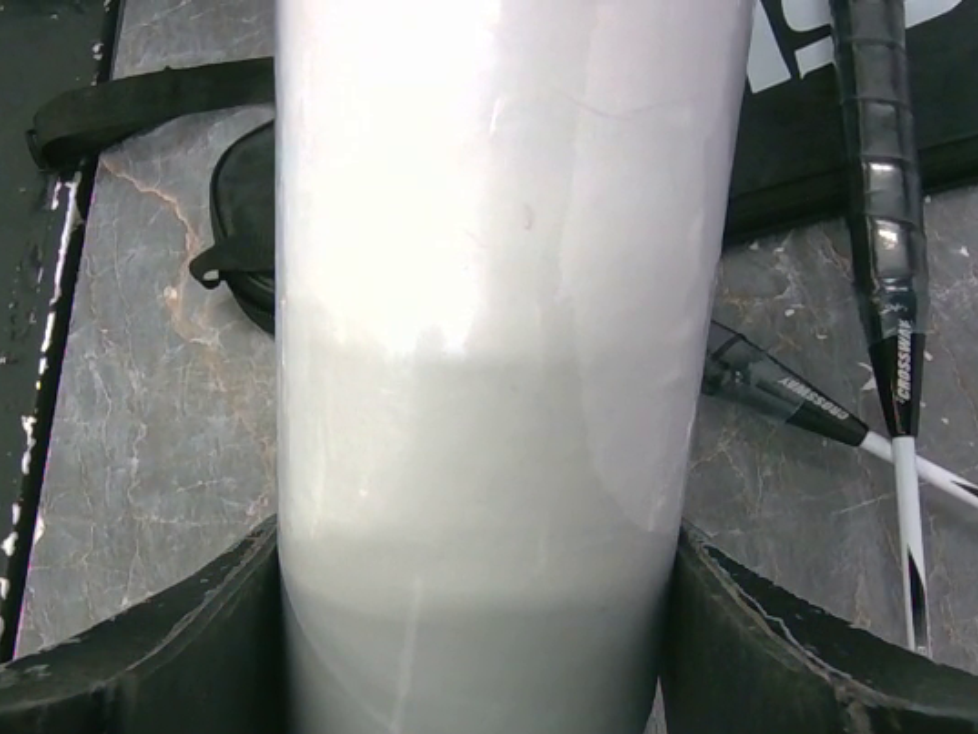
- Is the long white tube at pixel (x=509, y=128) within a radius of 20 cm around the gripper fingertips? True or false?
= True
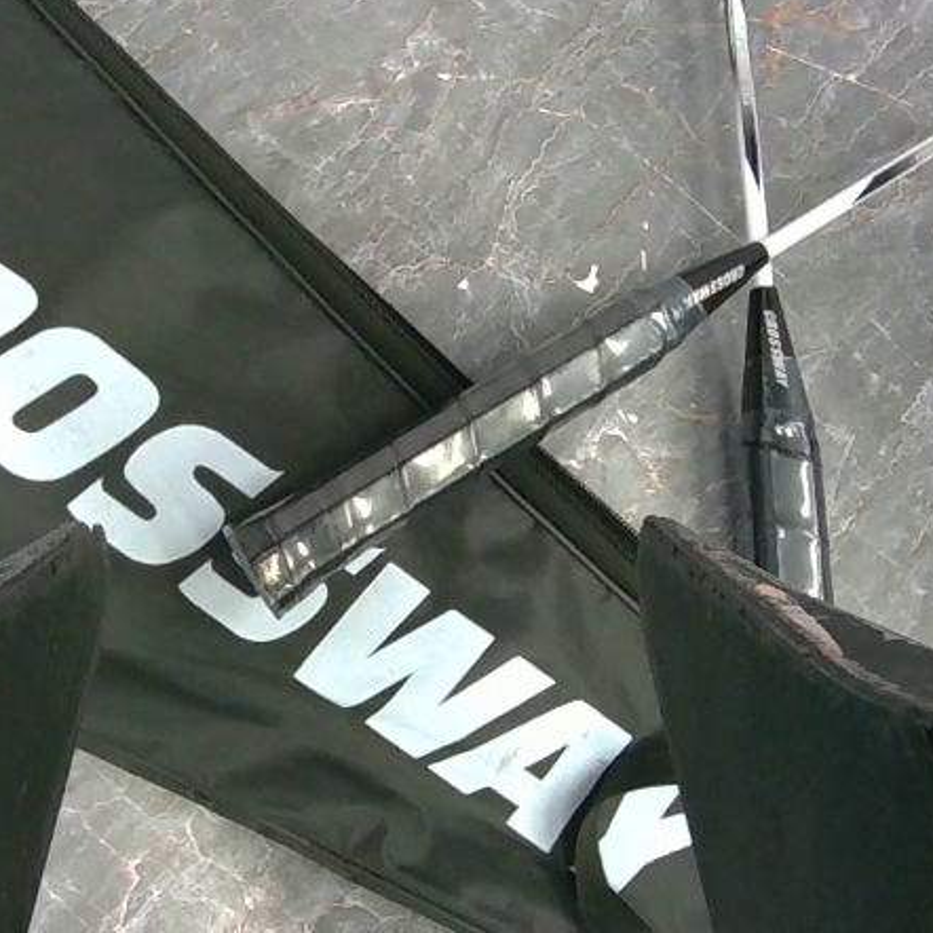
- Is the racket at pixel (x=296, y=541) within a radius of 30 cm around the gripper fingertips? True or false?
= True
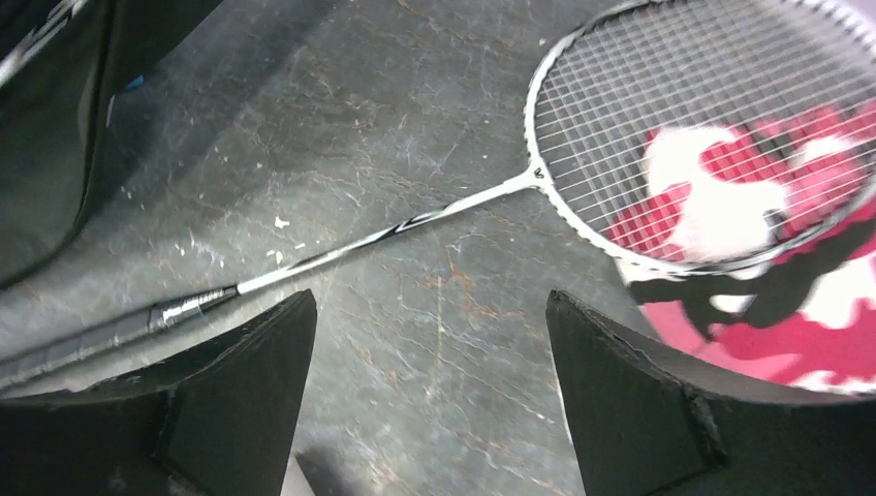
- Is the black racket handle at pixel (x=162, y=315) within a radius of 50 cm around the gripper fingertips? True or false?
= True
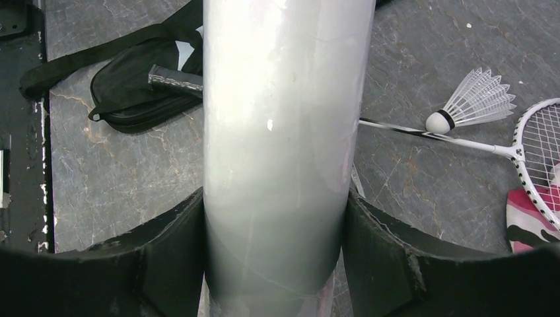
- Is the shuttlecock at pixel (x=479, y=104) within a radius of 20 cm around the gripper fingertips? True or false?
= False
